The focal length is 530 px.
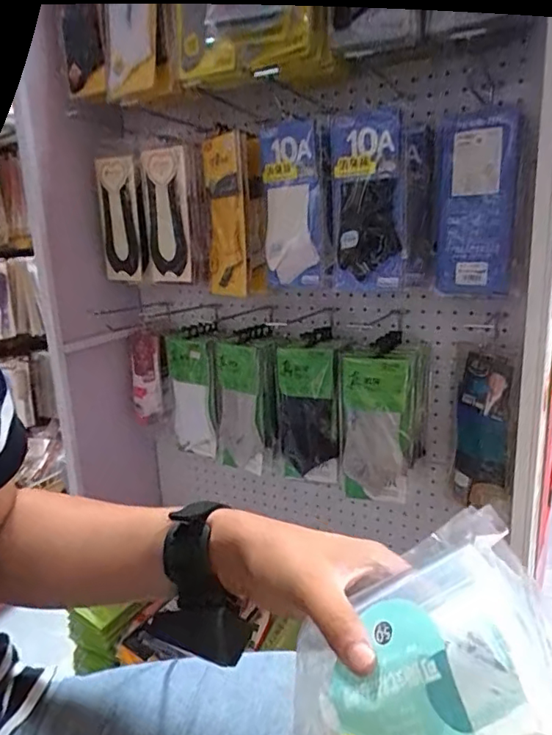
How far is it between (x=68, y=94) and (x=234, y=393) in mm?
608

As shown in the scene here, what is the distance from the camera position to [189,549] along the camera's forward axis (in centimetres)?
36.5

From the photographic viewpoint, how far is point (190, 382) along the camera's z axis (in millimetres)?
1036

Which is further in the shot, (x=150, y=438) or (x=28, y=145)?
(x=150, y=438)

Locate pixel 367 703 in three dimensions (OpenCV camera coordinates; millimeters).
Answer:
(44, 162, 256)

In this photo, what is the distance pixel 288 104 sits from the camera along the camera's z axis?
2.728ft

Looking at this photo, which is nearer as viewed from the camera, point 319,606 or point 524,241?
point 319,606

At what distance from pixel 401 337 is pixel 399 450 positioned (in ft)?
0.609

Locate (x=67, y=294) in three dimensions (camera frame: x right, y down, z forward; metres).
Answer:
(-0.390, -0.137, 0.993)

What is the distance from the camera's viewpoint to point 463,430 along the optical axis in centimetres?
84.2

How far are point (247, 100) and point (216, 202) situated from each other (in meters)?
0.174

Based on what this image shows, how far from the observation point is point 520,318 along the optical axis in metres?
0.802

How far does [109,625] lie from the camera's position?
100.5 cm

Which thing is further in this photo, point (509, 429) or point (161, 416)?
point (161, 416)

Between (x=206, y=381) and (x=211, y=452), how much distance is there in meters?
0.148

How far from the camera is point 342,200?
798 mm

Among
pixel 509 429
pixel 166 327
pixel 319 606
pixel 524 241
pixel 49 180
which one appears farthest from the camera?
pixel 166 327

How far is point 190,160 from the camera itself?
909mm

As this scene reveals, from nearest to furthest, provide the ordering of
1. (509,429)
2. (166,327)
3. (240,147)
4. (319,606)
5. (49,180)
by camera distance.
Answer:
1. (319,606)
2. (509,429)
3. (240,147)
4. (49,180)
5. (166,327)

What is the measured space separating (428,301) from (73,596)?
0.661 meters

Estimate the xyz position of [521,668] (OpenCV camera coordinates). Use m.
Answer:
(0.109, 0.134, 0.236)

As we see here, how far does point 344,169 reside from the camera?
2.445 feet

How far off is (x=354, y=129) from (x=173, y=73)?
328 mm
